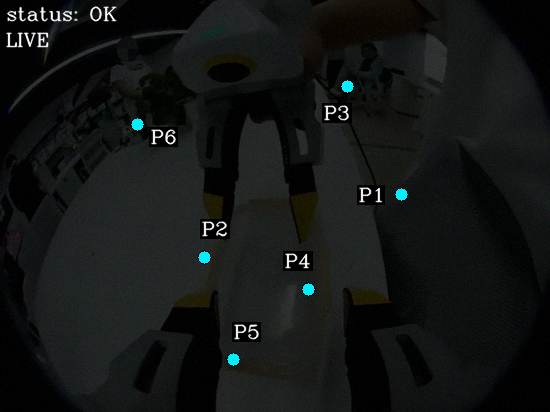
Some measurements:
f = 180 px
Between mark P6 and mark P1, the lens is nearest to mark P1.
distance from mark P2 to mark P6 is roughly ninety-three centimetres
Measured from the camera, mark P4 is twenty-one centimetres away.
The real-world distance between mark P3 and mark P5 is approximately three hundred thirty-seven centimetres.
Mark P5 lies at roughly fifteen centimetres from the camera.
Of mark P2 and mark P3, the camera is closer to mark P2.
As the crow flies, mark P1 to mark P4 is twenty centimetres.
